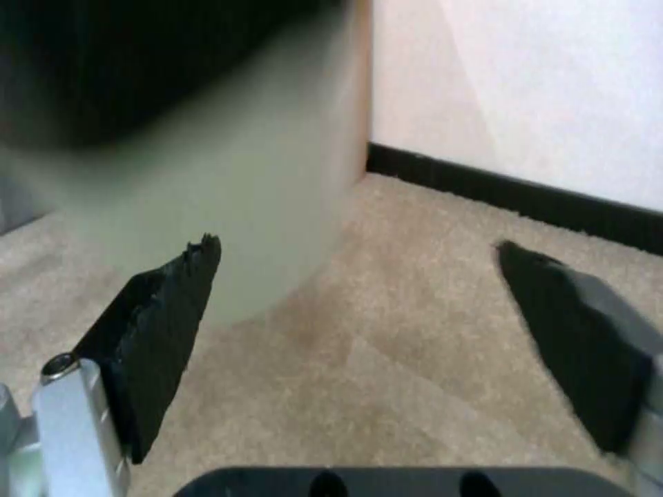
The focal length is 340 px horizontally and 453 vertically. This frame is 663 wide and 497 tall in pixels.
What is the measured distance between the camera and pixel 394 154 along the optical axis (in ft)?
2.342

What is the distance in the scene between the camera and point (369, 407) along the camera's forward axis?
13.52 inches

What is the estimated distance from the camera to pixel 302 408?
0.345m

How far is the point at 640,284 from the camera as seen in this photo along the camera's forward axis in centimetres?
45.8

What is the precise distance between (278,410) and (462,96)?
507 millimetres

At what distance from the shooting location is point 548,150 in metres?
0.546

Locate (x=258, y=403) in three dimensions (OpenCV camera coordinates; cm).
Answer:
(-7.8, 12.0, 35.1)

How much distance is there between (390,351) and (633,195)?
0.427 metres

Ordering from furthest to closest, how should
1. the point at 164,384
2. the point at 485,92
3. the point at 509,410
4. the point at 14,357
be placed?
the point at 485,92 → the point at 14,357 → the point at 509,410 → the point at 164,384

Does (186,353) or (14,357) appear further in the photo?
(14,357)

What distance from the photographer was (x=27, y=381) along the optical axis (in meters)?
0.388

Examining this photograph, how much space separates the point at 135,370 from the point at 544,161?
0.639 metres

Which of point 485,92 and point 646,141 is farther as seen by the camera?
point 485,92

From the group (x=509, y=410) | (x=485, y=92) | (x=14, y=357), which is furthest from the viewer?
(x=485, y=92)

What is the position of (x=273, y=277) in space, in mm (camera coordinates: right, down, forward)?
(-88, 30, 496)

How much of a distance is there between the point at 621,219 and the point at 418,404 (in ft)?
1.400

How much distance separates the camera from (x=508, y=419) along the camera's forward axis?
0.328 metres

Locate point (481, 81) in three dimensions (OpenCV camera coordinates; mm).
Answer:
(255, -218, 572)

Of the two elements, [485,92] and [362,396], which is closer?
[362,396]

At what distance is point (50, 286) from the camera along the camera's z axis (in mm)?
521

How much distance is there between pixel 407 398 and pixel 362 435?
0.195 ft

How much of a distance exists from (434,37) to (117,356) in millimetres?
645

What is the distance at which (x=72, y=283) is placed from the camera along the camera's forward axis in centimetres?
52.4
